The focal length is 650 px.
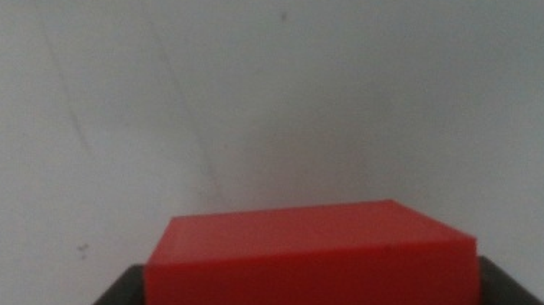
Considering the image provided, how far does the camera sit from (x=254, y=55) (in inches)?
6.62

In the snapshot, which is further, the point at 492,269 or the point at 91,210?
the point at 91,210

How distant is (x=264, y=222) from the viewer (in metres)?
0.14

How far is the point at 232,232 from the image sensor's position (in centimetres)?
13.0

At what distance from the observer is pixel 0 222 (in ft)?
0.52

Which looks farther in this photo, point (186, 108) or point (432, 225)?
point (186, 108)

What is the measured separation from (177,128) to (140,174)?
15mm

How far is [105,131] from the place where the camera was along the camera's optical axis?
161mm

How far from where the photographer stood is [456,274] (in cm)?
10.5

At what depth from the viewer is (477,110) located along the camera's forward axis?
0.582 feet

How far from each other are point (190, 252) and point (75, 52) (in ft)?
0.24

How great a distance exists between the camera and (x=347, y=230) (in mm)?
123

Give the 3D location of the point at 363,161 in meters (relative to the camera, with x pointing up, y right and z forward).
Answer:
(-0.002, 0.024, 0.173)

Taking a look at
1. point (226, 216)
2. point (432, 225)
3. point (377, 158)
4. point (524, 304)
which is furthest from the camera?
point (377, 158)

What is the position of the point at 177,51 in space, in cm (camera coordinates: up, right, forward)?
(2.6, -2.4, 16.4)

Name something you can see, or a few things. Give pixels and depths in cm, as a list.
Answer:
- red cube (311, 304): 10.0 cm

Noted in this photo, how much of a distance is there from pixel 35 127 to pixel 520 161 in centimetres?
12.7
